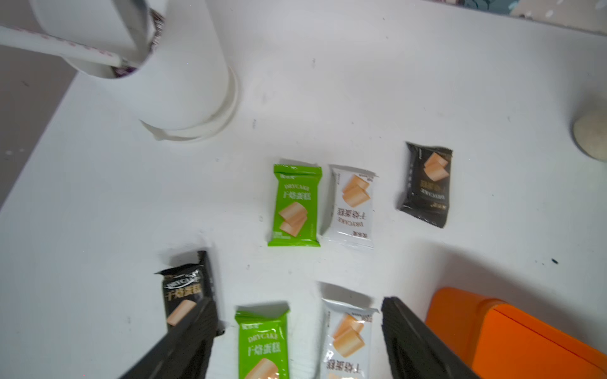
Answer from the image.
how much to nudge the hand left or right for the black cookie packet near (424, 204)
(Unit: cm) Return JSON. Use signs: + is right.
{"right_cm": 13.5}
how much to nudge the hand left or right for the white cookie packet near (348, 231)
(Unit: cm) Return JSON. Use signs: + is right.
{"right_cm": 5.0}
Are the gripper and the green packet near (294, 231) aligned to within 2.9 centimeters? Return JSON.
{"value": false}
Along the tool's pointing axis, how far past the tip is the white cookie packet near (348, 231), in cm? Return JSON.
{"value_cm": 11.3}
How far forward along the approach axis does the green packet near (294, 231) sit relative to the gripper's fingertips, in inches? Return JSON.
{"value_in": 4.4}
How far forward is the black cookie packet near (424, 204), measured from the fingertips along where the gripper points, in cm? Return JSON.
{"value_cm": 13.5}
